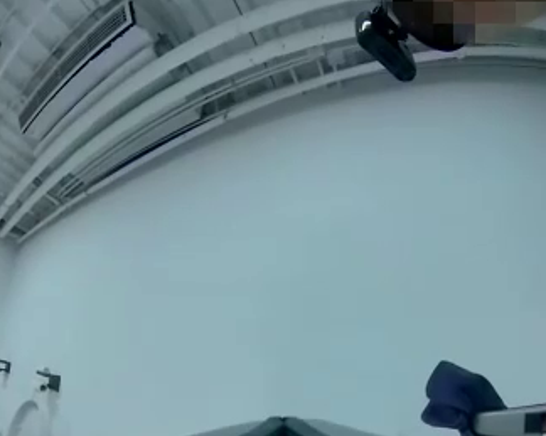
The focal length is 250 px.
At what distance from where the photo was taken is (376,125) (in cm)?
107.3

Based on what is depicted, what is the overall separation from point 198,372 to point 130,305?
523 millimetres

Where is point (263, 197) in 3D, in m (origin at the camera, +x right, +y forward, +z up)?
(-0.037, 1.056, 0.083)

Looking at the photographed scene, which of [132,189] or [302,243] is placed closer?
[302,243]

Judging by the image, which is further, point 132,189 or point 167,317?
point 132,189

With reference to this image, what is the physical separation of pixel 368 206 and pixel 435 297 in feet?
1.217

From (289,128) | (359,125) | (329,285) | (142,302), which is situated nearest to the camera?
(329,285)

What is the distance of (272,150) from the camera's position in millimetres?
1219

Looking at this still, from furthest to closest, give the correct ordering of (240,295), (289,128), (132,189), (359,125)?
(132,189) → (289,128) → (359,125) → (240,295)

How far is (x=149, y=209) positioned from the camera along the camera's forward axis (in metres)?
1.369

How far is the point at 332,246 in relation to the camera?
0.804m

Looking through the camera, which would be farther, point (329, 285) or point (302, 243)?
point (302, 243)

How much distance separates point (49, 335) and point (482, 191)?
232.6 cm

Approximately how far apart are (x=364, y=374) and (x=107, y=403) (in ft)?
3.436

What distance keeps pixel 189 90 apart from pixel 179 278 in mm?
950

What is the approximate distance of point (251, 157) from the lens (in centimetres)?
124.7

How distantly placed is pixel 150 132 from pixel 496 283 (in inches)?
72.95

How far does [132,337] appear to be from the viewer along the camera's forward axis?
913mm

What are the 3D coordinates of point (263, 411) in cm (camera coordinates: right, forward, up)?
(-2.9, 56.3, -52.7)

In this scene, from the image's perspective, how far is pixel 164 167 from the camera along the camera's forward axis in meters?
1.560

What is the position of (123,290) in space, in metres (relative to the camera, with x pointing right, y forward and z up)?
(-0.728, 1.099, -0.316)

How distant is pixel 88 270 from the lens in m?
1.342

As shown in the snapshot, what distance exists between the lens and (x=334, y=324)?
2.131 ft
